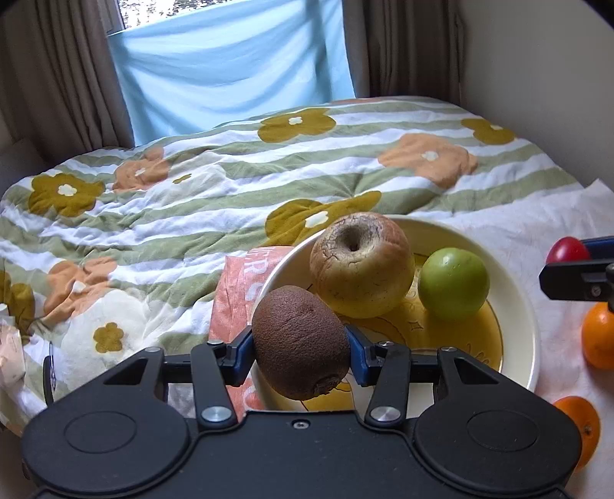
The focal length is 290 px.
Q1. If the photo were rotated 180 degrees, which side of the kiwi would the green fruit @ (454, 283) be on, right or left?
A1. left

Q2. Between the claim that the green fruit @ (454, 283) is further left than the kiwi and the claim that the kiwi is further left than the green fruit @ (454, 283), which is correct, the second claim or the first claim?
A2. the second claim

